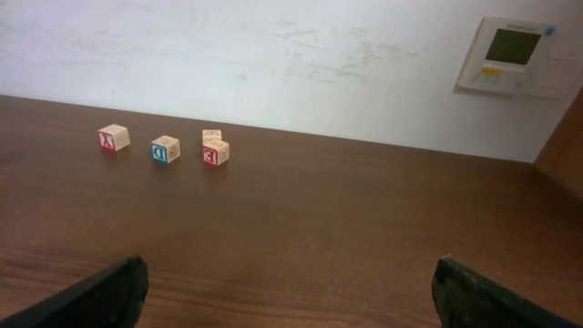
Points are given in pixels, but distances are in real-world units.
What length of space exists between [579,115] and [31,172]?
928mm

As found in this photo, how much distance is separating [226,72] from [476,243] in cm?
50.4

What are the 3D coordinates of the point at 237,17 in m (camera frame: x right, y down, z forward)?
(-0.093, -0.262, 0.531)

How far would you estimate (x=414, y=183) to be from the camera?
1.647 feet

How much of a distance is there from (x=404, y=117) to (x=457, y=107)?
10.6cm

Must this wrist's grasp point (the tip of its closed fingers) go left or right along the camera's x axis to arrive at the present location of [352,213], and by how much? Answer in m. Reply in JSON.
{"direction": "right", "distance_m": 0.087}

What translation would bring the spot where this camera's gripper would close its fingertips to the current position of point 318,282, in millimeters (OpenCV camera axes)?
(30, 87, 205)

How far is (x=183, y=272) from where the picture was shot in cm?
29.0

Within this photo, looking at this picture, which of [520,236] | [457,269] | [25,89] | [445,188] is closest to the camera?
[457,269]

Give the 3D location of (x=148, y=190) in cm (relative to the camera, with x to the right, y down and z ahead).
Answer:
(-18.9, 3.7, 39.5)

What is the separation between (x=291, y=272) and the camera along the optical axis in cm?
30.6

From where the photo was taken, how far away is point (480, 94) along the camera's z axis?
0.577 meters

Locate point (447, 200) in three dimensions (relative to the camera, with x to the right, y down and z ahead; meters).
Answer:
(0.252, 0.060, 0.466)

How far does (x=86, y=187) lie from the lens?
1.259 feet

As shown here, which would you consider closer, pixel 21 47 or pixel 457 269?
pixel 457 269

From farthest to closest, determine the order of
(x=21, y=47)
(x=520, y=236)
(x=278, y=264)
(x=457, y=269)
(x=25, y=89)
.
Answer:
(x=25, y=89), (x=21, y=47), (x=520, y=236), (x=278, y=264), (x=457, y=269)

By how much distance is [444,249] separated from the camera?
36.6 cm

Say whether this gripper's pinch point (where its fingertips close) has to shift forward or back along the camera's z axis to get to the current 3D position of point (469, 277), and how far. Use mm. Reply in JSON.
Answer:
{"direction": "back", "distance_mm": 17}

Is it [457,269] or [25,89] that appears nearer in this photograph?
[457,269]

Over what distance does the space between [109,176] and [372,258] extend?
0.366 m

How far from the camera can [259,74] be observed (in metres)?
0.578

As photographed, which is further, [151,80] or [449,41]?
[151,80]

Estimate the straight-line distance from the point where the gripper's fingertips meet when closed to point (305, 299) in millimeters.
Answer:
210

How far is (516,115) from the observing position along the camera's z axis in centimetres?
59.4

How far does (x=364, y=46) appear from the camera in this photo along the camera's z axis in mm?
546

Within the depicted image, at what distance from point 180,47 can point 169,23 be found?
4.5 cm

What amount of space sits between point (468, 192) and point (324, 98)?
1.017 ft
